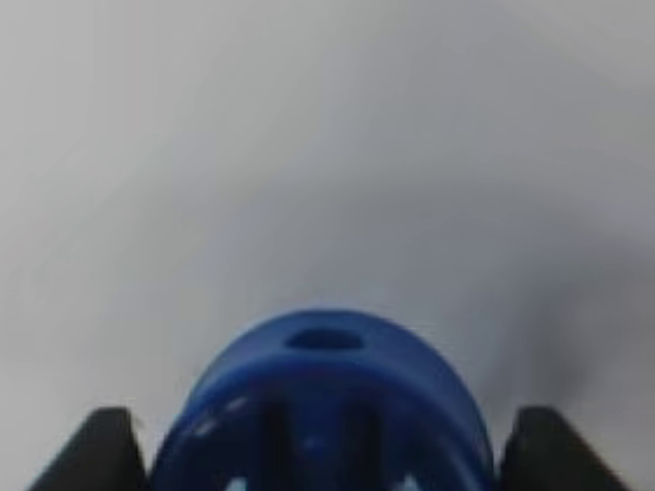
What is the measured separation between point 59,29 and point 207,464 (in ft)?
0.22

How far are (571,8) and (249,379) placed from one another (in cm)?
6.0

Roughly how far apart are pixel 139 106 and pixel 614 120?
61 millimetres

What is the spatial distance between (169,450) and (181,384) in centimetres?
4.6

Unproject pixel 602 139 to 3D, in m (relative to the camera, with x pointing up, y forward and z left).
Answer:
(0.013, 0.139, -0.033)

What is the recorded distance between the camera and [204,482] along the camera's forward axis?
0.11m

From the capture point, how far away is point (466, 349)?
5.90 inches

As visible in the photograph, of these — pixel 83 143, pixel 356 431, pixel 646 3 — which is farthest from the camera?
pixel 83 143

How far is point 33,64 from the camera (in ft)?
0.50

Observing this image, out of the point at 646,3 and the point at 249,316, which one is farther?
the point at 249,316

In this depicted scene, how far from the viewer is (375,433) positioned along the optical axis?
0.11 meters

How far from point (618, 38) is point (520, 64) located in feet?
0.04

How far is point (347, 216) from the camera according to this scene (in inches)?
5.85

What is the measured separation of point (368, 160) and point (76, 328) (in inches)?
1.94

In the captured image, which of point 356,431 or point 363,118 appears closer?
point 356,431

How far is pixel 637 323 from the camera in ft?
0.47

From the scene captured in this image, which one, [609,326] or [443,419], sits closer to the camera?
[443,419]

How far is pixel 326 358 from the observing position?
0.368ft

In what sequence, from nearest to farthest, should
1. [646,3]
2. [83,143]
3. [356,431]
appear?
[356,431], [646,3], [83,143]

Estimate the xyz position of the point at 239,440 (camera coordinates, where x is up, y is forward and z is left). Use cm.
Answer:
(-1.9, 11.3, 0.9)

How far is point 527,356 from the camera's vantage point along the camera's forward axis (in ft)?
0.49

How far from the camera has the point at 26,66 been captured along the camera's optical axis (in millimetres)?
153

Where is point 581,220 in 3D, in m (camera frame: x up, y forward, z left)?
(0.003, 0.142, -0.031)
